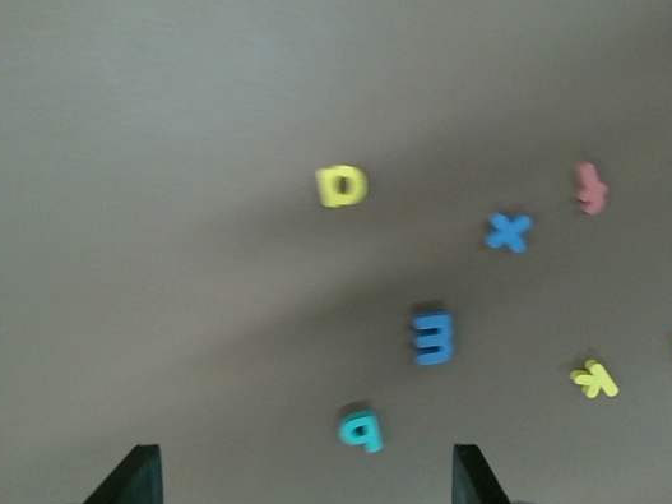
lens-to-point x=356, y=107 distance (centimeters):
30.1
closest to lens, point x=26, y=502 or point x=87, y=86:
point x=87, y=86
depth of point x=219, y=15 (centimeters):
28.2
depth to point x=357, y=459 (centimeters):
36.5
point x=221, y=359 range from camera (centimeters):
33.7
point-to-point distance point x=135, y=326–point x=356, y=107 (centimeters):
20.0
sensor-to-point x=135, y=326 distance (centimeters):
32.6
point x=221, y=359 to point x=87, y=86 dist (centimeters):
18.8
